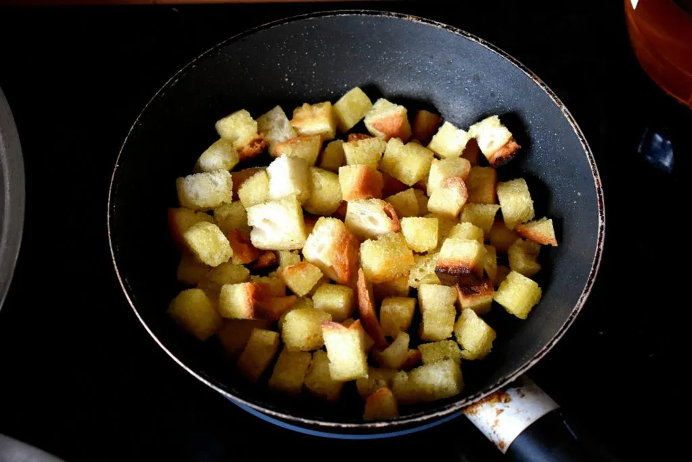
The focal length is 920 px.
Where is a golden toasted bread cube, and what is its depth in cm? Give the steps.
Position in the image: (428, 382)
Edge pixels: (392, 391), (461, 375)
Size in pixels = √((461 − 392)² + (391 − 375)²) = 71 px
Real size ≈ 3.5 cm
Depth = focal length × real size ÷ size in pixels = 920 × 3.5 ÷ 71 = 45.4 cm
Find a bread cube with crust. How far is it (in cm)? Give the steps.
Position in the image: (345, 350)
Edge pixels: (338, 322), (352, 379)
Size in pixels = √((352 − 338)² + (379 − 322)²) = 59 px
Real size ≈ 2.9 cm
Depth = focal length × real size ÷ size in pixels = 920 × 2.9 ÷ 59 = 45.2 cm
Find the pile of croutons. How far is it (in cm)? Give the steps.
Position in the image: (354, 248)
Edge pixels: (180, 248), (553, 245)
Size in pixels = √((553 − 180)² + (248 − 245)²) = 373 px
Real size ≈ 20.0 cm
Depth = focal length × real size ÷ size in pixels = 920 × 20.0 ÷ 373 = 49.3 cm
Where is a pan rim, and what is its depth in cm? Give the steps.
Position in the image: (460, 401)
Edge pixels: (117, 166), (595, 276)
Size in pixels = √((595 − 117)² + (276 − 166)²) = 490 px
Real size ≈ 23.2 cm
Depth = focal length × real size ÷ size in pixels = 920 × 23.2 ÷ 490 = 43.6 cm
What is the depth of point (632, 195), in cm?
53.6
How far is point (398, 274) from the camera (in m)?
0.485
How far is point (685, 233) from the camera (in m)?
0.526
